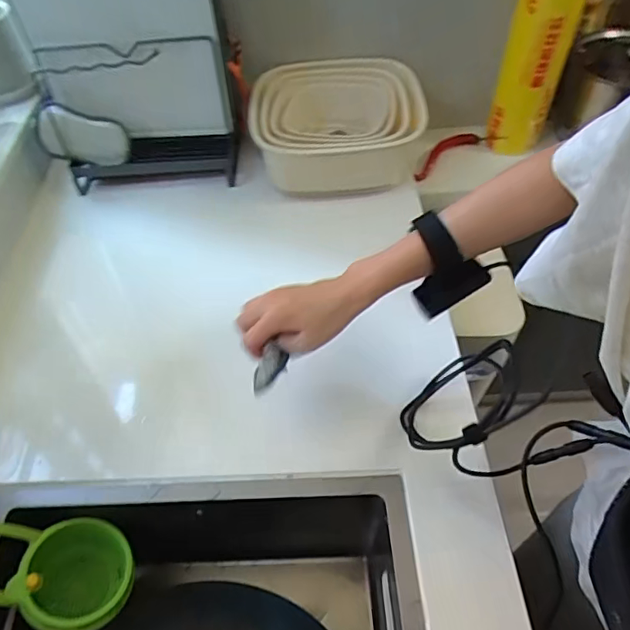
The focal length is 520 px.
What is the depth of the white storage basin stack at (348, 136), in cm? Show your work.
Endpoints: (246, 122), (428, 122)
Physical size ≈ 27.1 cm
Apparent size = 428 - 246 = 182 px
Distance = focal length * physical size / apparent size = 520 * 27.1 / 182 = 77.4 cm
